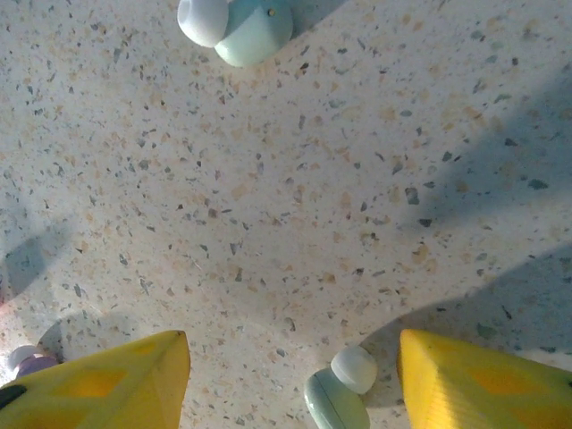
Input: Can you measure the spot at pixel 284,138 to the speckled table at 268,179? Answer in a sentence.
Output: The actual distance between the spot at pixel 284,138 and the speckled table at 268,179 is close to 1.2cm.
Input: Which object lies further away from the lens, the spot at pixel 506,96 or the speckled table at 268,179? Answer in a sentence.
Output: When the spot at pixel 506,96 and the speckled table at 268,179 are compared by camera distance, the farther is the speckled table at 268,179.
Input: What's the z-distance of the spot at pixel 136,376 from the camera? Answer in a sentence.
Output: The estimated depth of the spot at pixel 136,376 from the camera is 6.6cm.
